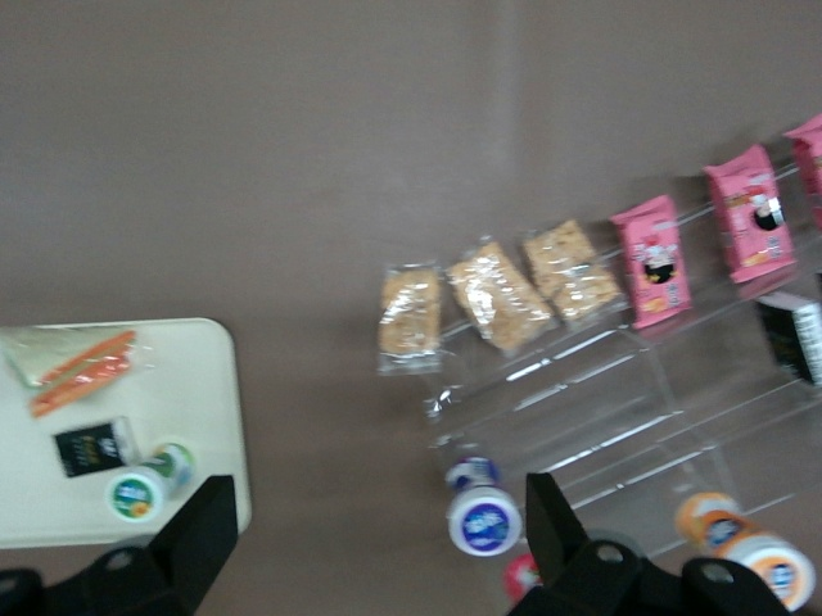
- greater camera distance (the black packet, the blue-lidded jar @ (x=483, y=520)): black packet
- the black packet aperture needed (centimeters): 5
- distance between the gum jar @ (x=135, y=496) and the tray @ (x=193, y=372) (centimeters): 14
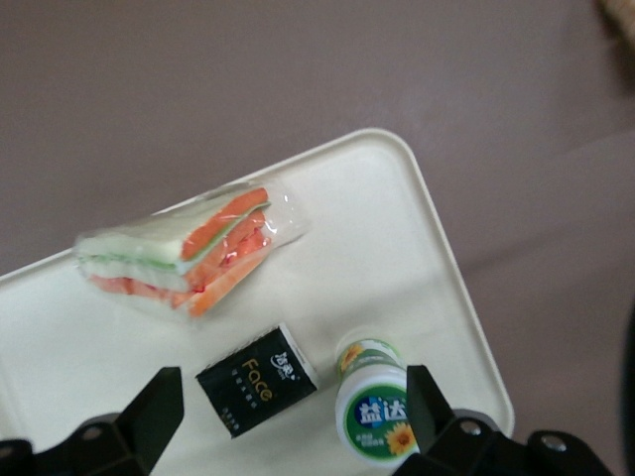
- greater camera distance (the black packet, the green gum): black packet
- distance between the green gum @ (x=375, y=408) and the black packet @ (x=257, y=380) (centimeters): 9
